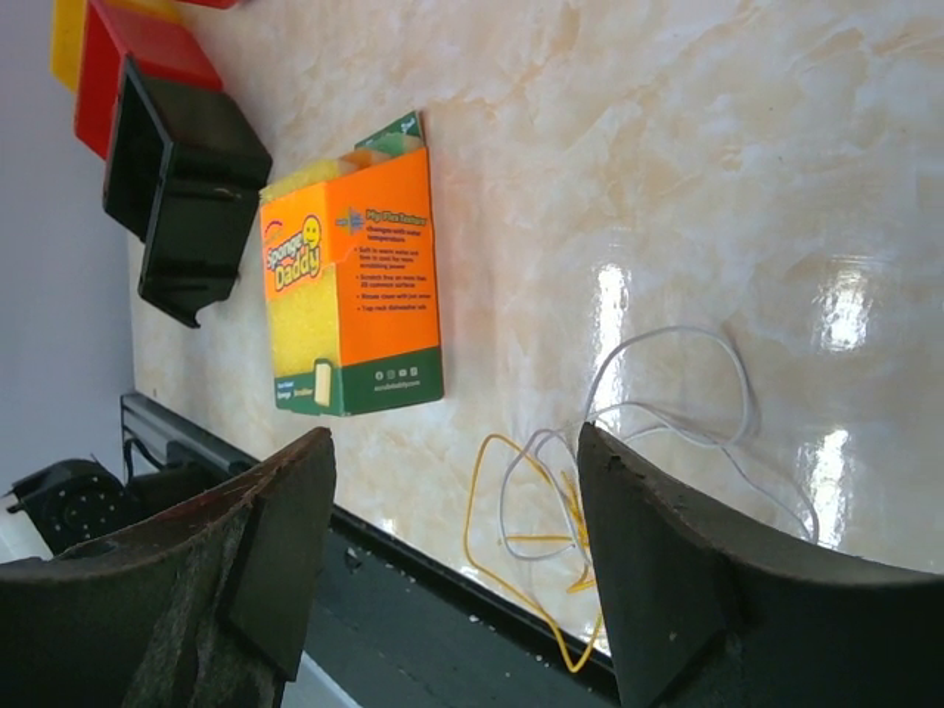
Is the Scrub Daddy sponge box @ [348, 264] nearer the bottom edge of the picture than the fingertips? No.
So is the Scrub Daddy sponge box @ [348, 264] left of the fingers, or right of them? Should be left.
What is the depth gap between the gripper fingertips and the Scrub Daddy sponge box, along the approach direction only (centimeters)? The Scrub Daddy sponge box is 13.4 centimeters ahead.
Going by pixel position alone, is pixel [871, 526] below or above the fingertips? In the picture, pixel [871, 526] is below the fingertips.
